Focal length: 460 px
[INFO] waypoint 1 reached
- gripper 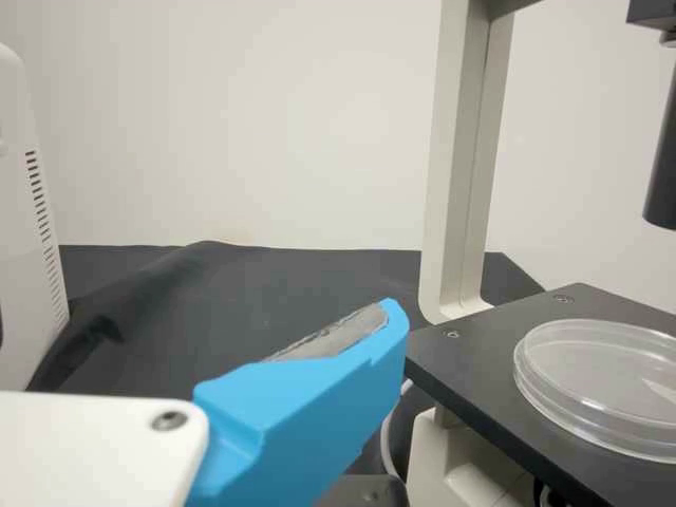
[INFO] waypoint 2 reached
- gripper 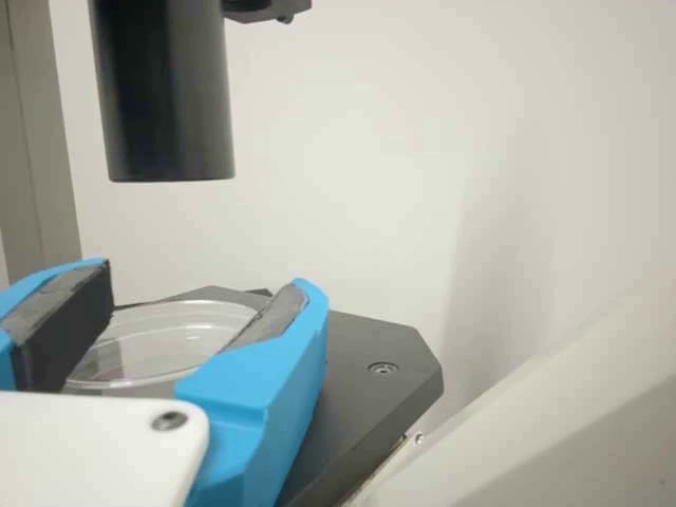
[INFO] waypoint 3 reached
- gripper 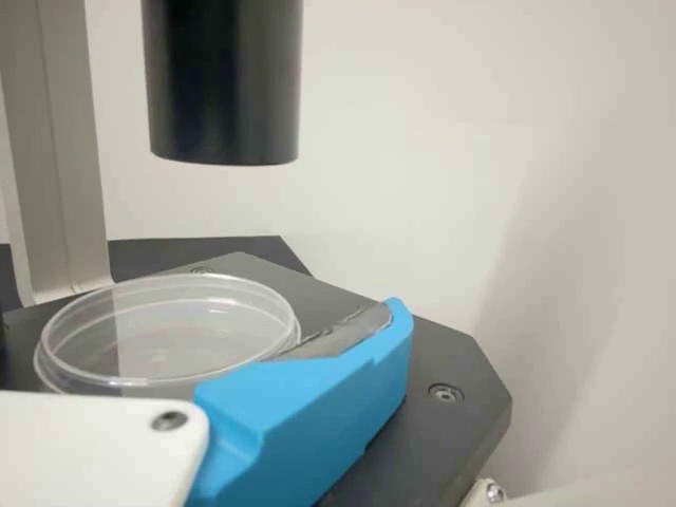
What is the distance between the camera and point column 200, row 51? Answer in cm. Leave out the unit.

11.5

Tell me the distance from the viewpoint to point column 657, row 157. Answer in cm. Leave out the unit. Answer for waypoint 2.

23.0

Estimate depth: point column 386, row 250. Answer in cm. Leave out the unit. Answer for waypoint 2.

37.7

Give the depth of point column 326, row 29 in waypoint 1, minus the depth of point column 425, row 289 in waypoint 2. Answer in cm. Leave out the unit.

55.7

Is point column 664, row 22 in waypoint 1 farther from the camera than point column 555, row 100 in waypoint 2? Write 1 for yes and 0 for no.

0

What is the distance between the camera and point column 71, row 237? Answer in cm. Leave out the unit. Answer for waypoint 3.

24.2

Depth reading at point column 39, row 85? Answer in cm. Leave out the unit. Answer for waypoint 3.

21.4

